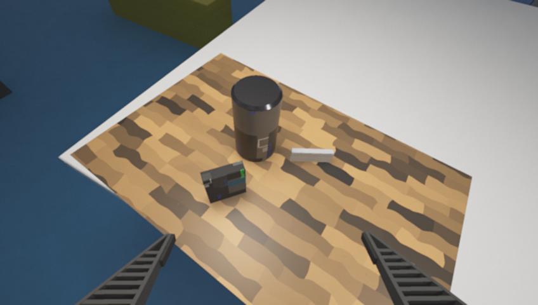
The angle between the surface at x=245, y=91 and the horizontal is 0 degrees.
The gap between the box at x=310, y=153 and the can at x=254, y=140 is 1.0 inches.
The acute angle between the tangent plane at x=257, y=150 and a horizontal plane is 90 degrees.
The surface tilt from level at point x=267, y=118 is 90 degrees.
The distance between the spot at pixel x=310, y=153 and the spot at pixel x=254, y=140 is 3.8 inches.
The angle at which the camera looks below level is 55 degrees.
